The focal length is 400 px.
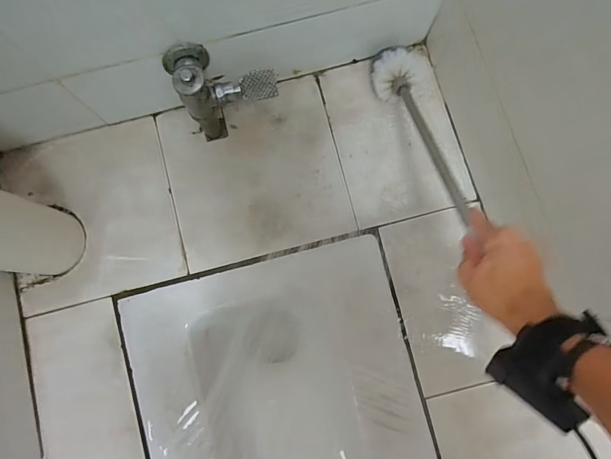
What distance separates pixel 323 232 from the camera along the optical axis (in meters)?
0.696

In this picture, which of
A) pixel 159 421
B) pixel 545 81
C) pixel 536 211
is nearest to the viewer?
pixel 545 81

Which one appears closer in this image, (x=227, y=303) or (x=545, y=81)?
(x=545, y=81)

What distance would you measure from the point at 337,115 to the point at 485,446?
0.614m

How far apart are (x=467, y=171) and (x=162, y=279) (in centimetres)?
56.0

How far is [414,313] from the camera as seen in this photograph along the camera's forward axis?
26.72 inches

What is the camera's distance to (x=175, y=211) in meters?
0.701

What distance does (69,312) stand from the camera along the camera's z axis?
0.651m

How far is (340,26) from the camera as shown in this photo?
0.692m

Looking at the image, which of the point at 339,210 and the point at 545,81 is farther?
the point at 339,210

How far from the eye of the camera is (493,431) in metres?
0.665

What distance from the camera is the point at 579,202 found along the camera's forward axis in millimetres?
467

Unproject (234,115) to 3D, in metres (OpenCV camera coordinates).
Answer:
(-0.127, -0.204, 0.720)

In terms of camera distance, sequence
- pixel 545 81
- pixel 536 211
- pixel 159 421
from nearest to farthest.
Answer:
pixel 545 81 < pixel 536 211 < pixel 159 421

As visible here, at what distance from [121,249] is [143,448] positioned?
0.325 meters

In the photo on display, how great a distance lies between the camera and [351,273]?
2.255ft

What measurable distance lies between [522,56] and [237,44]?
1.376 ft

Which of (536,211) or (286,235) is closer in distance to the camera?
(536,211)

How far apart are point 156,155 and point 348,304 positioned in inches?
16.67

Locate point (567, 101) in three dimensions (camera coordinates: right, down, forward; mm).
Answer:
(300, -147, 459)

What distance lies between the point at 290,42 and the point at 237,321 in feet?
1.599

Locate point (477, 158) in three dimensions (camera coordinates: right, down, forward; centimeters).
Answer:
(29.0, -12.0, 67.7)

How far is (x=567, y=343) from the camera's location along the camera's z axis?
0.284 metres
